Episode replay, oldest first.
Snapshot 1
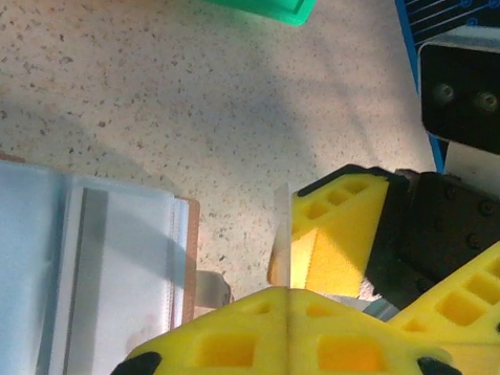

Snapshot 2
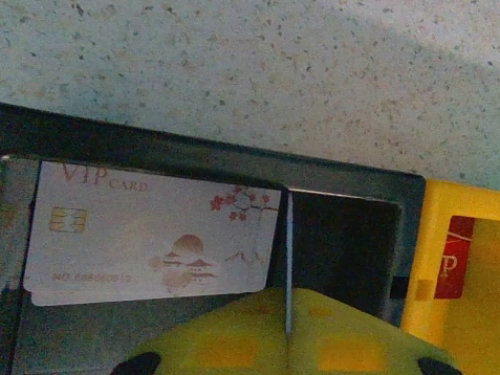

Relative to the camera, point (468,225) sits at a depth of 22.4 cm.
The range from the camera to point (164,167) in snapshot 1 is 24.9 cm.
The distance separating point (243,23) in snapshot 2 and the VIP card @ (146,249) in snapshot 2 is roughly 10.3 cm.
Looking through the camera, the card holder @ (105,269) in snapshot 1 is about 20.1 cm away.
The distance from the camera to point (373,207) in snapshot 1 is 16.9 cm.
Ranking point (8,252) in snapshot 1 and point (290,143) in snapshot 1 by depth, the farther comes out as point (290,143) in snapshot 1.
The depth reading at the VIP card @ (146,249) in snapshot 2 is 16.5 cm.
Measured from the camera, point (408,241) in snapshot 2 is 12.4 cm away.
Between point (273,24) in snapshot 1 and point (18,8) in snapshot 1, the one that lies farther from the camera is point (273,24) in snapshot 1.
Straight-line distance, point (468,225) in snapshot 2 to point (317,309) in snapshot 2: 18.3 cm.
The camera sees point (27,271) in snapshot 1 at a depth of 17.8 cm.
